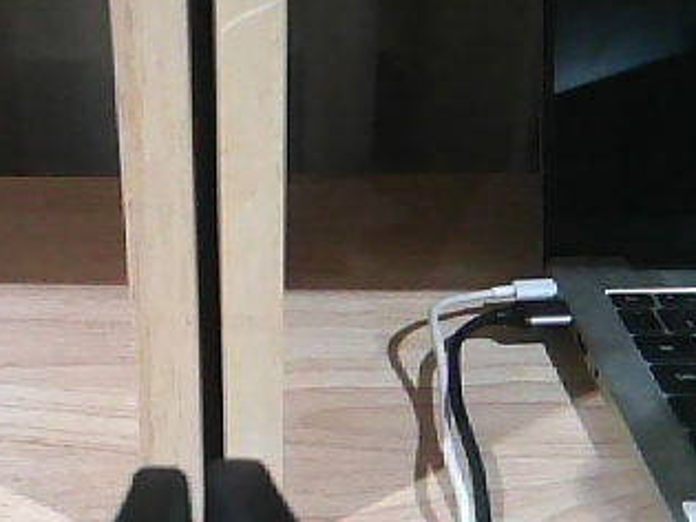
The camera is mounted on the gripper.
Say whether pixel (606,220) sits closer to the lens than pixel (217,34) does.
No
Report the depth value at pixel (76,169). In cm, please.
68.7 centimetres
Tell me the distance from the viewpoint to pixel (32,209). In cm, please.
55.1 centimetres
